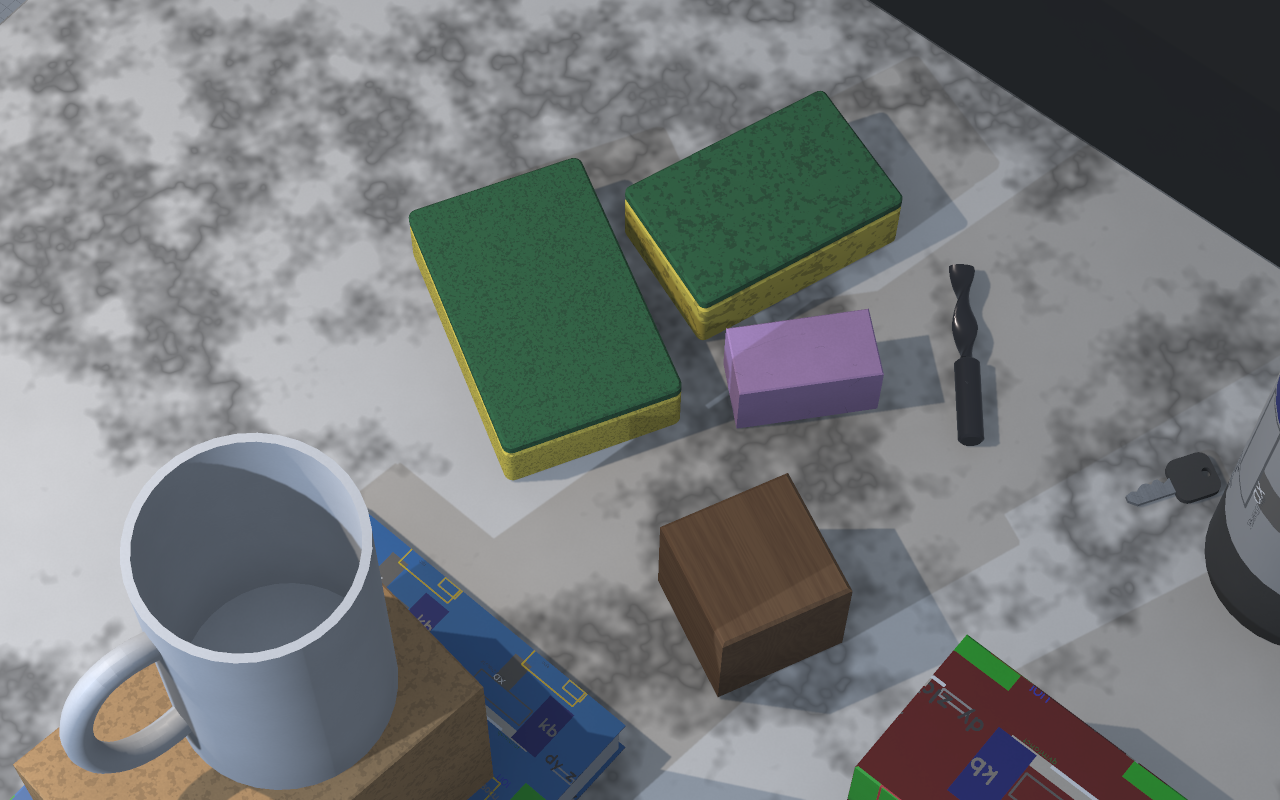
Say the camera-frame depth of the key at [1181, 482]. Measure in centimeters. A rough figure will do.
107
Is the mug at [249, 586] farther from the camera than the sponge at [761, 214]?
No.
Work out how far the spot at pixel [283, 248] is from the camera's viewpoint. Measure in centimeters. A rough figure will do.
111
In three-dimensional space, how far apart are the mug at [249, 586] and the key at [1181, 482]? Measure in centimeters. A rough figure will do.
37
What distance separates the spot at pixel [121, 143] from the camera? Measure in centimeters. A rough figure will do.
114
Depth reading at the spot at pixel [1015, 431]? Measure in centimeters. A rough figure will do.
108
